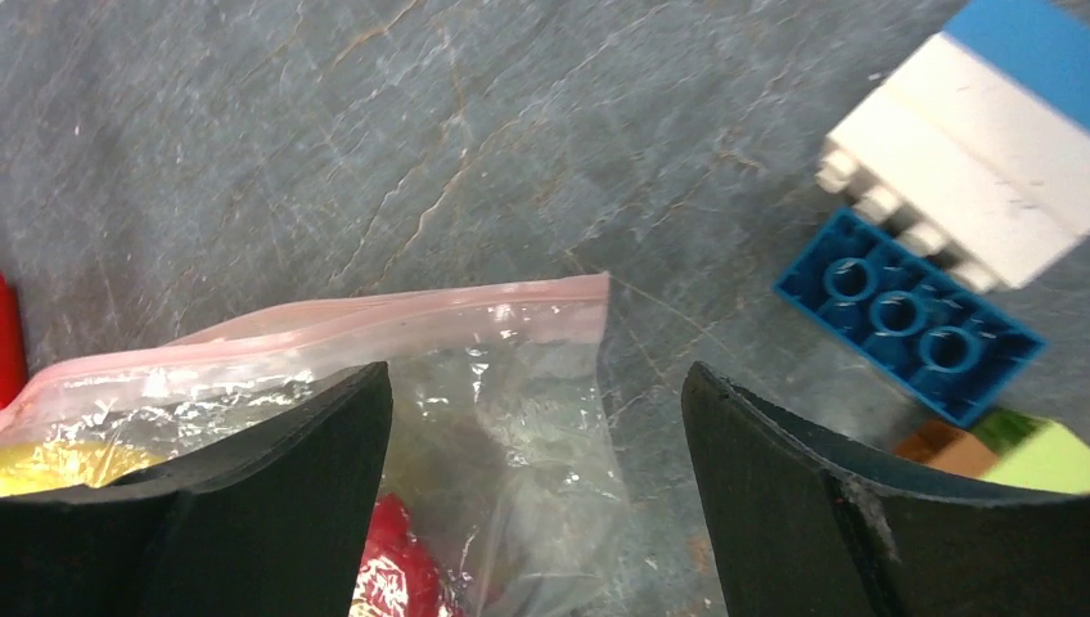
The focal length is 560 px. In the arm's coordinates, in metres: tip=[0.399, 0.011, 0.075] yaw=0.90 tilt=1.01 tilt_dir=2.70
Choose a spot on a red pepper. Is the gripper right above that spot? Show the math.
Red pepper: pixel (399, 584)
Spot straight below the gripper: (601, 368)
Offset right in the picture ≈ -0.060 m
Offset up in the picture ≈ -0.073 m
Picture right, in the arm's axes = (cos(yaw), sin(yaw)) = (cos(0.90), sin(0.90)) = (0.622, 0.783)
Picture up, in the arm's axes = (-sin(yaw), cos(yaw)) = (-0.783, 0.622)
Move = offset right × picture right + offset up × picture up = -0.060 × (0.622, 0.783) + (-0.073) × (-0.783, 0.622) = (0.020, -0.092) m
Goal = tip + move = (0.399, 0.011) + (0.020, -0.092) = (0.419, -0.081) m
Length of the move = √(0.020² + (-0.092)²) = 0.094 m
Lined up (within 0.02 m)? 0.094 ≥ 0.02, so no
